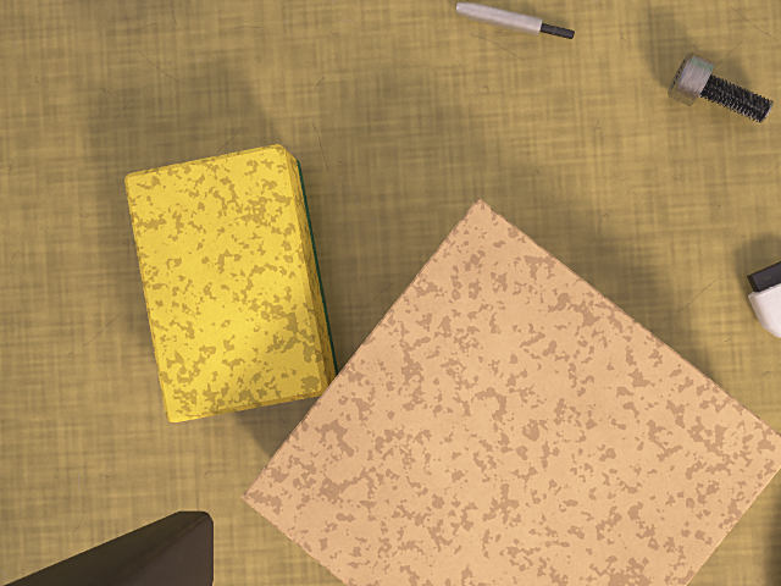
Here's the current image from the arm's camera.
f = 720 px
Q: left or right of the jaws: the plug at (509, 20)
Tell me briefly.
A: Looks like right.
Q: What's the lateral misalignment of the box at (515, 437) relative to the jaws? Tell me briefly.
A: 1.2 cm to the right or so.
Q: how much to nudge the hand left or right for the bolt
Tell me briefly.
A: Probably 9.4 cm to the right.
